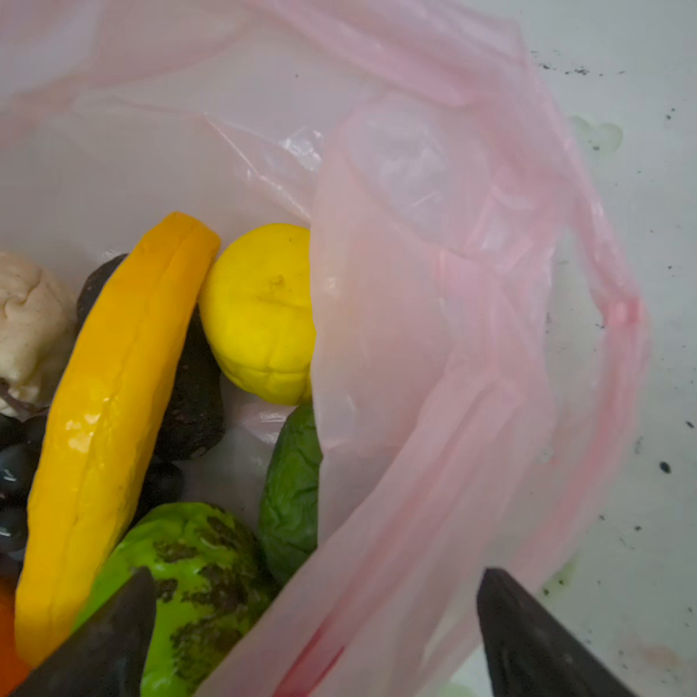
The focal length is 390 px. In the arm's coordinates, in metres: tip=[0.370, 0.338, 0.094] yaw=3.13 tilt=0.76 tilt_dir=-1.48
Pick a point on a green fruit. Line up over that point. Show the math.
Green fruit: pixel (288, 504)
Where the gripper would land: (331, 546)
Gap right in the image ≈ -0.011 m
Gap up in the image ≈ 0.018 m
Image right, in the arm's axes = (cos(yaw), sin(yaw)) = (cos(3.13), sin(3.13)) = (-1.000, 0.012)
Image up, in the arm's axes = (-sin(yaw), cos(yaw)) = (-0.012, -1.000)
Move = gap right × image right + gap up × image up = -0.011 × (-1.000, 0.012) + 0.018 × (-0.012, -1.000) = (0.011, -0.018) m
Target = tip + move = (0.370, 0.338) + (0.011, -0.018) = (0.381, 0.320) m
Distance to move = √(0.011² + (-0.018)²) = 0.021 m
Lined up before moving (within 0.02 m)? 0.021 ≥ 0.02, so no
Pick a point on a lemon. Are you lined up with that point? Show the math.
Lemon: pixel (257, 318)
Where the gripper would land: (331, 546)
Gap right in the image ≈ -0.023 m
Gap up in the image ≈ 0.078 m
Image right, in the arm's axes = (cos(yaw), sin(yaw)) = (cos(3.13), sin(3.13)) = (-1.000, 0.012)
Image up, in the arm's axes = (-sin(yaw), cos(yaw)) = (-0.012, -1.000)
Move = gap right × image right + gap up × image up = -0.023 × (-1.000, 0.012) + 0.078 × (-0.012, -1.000) = (0.022, -0.078) m
Target = tip + move = (0.370, 0.338) + (0.022, -0.078) = (0.392, 0.260) m
Distance to move = √(0.022² + (-0.078)²) = 0.081 m
Lined up (within 0.02 m)? 0.081 ≥ 0.02, so no
